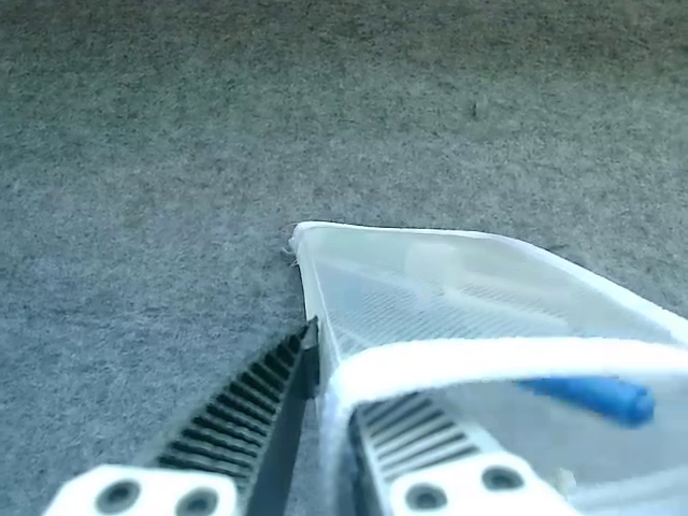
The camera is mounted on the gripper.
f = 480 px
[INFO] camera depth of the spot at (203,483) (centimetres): 7.6
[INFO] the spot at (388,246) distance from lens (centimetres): 28.9
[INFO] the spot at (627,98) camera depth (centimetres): 37.1
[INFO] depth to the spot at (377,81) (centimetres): 36.6
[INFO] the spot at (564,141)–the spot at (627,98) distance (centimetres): 7.3
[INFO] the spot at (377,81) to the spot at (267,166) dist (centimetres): 11.1
